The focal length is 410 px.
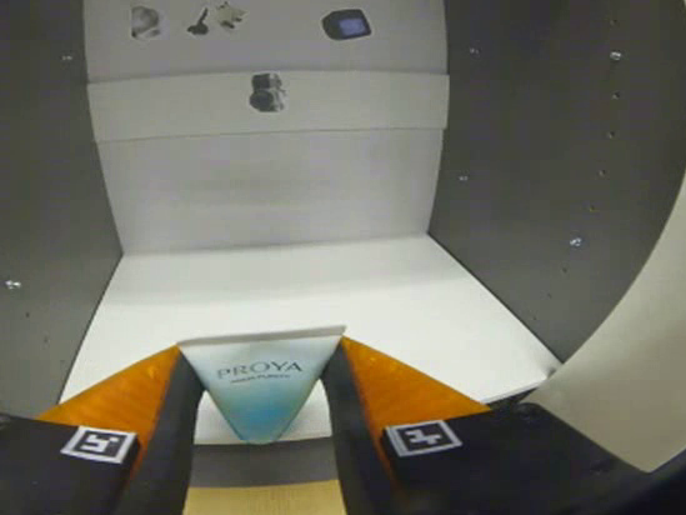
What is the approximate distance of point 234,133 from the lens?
1.279ft

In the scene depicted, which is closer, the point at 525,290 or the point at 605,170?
the point at 605,170

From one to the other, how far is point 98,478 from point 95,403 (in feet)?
0.134

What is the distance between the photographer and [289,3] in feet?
1.085

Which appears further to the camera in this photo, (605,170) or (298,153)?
(298,153)

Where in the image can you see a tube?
(261, 390)

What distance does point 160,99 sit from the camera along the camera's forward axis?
35.0 centimetres

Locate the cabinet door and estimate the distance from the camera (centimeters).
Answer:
(600, 124), 22.0 centimeters

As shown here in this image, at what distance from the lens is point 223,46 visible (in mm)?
339

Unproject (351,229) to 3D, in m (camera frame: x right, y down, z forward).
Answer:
(0.011, -0.037, 0.481)

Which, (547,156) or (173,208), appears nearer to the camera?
(547,156)

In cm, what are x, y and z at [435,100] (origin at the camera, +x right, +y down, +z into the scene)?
(10.9, -19.2, 41.4)

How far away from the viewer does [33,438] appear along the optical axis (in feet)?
0.208

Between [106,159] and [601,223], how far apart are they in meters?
0.453

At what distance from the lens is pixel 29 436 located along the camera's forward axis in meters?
0.063

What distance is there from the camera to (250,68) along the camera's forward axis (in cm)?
35.7

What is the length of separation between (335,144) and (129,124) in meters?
0.220

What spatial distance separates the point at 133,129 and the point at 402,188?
0.308 m

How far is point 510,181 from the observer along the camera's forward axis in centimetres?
33.9
